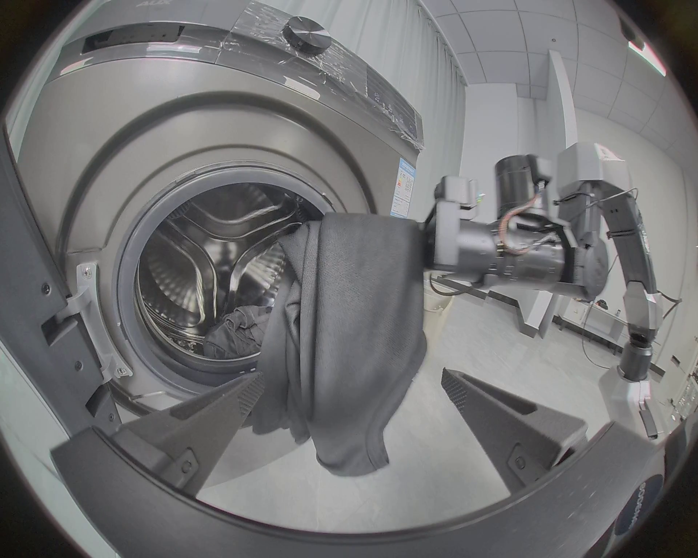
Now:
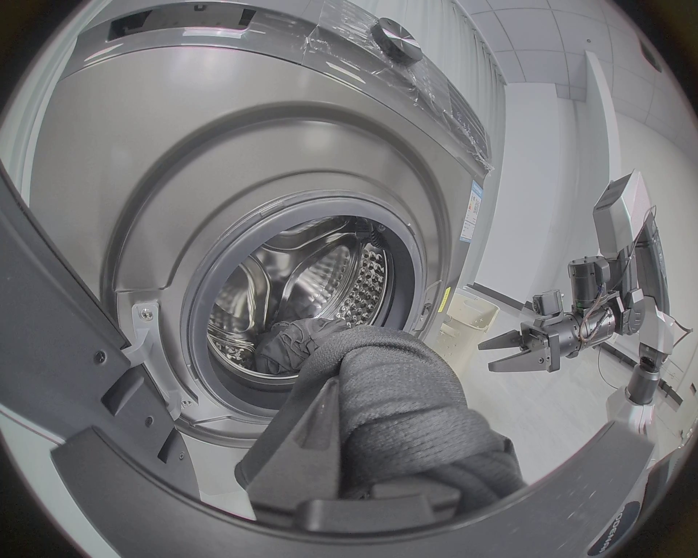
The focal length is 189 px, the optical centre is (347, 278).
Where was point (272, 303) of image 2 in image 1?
[220, 295]
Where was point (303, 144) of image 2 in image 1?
[215, 125]
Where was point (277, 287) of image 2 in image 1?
[225, 278]
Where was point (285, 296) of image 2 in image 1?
[233, 288]
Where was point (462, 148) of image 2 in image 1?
[383, 126]
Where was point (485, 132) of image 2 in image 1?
[415, 115]
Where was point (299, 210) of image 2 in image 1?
[210, 178]
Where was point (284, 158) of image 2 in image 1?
[199, 137]
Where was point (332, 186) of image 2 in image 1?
[241, 157]
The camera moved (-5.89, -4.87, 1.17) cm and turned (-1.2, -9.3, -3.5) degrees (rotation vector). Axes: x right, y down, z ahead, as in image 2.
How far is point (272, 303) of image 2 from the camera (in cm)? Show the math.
Same point in image 1: (220, 295)
Lens distortion: too large to triangulate
Estimated depth: about 45.4 cm
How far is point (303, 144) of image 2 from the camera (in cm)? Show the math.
Same point in image 1: (215, 125)
Lens distortion: too large to triangulate
Estimated depth: about 12.3 cm
